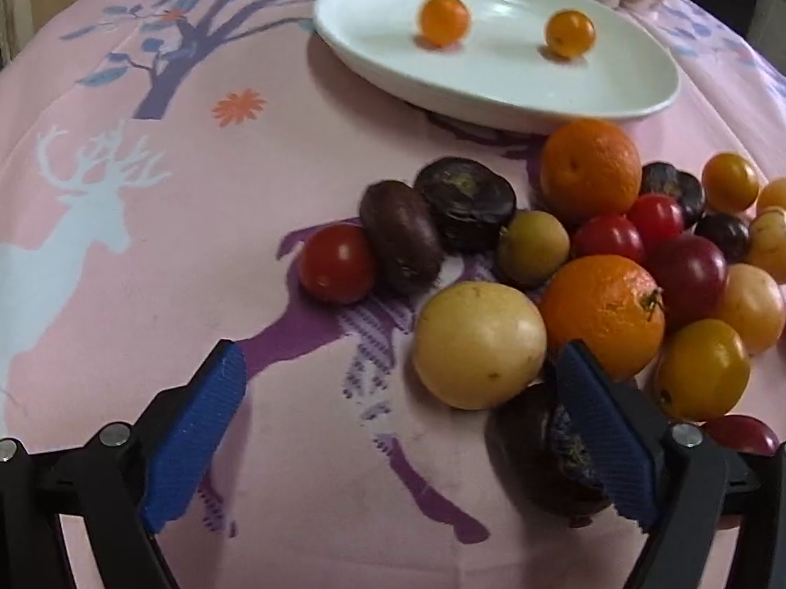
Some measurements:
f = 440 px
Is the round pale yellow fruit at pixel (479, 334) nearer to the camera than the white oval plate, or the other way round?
the round pale yellow fruit
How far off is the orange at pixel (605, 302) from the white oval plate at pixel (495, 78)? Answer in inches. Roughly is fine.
7 inches
